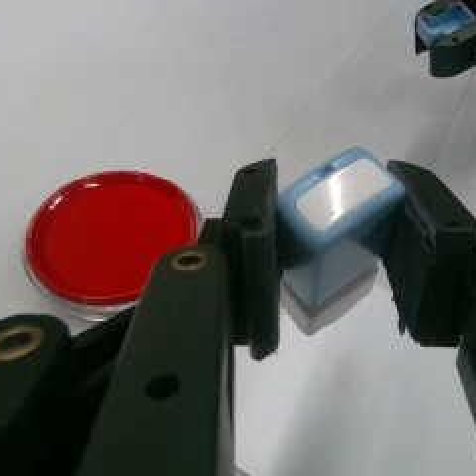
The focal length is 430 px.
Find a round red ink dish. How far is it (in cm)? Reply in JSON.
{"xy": [118, 217], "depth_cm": 20.5}
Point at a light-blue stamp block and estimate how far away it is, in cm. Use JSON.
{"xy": [338, 205], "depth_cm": 8.7}
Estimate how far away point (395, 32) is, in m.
0.38
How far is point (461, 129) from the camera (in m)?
0.31
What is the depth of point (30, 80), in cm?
27.1
